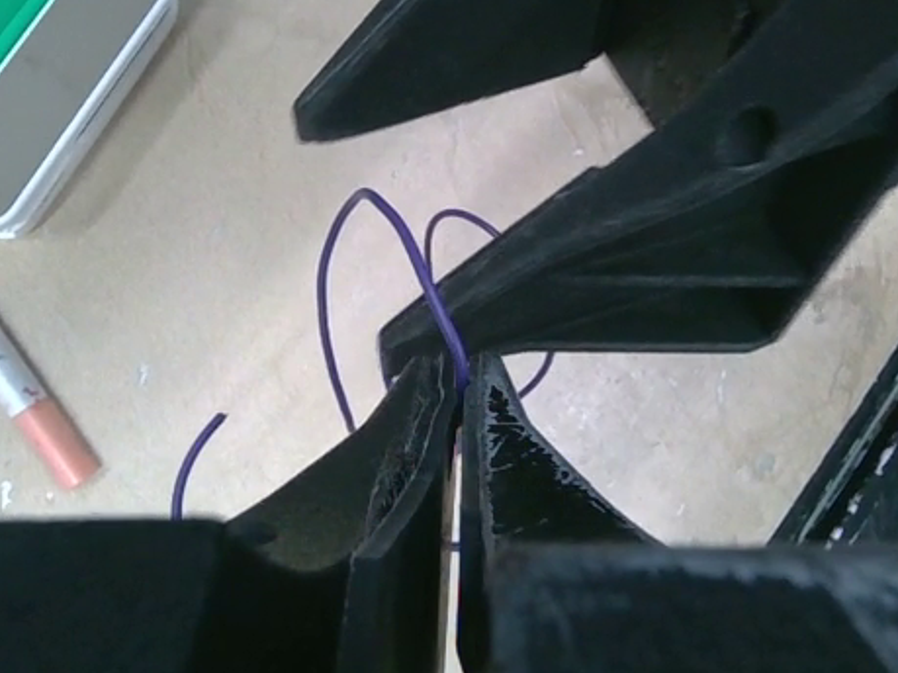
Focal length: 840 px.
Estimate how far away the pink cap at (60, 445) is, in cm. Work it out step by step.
Physical span ≈ 3.0 cm
Opposite edges: (32, 406), (85, 481)
Apparent span = sqrt((85 - 32)^2 + (481 - 406)^2) = 92 px
Depth = focal length * physical span / apparent span = 840 * 3.0 / 92 = 27.4 cm
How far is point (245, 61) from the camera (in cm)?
32.0
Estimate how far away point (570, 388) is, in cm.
34.5
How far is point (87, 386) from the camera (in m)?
0.29
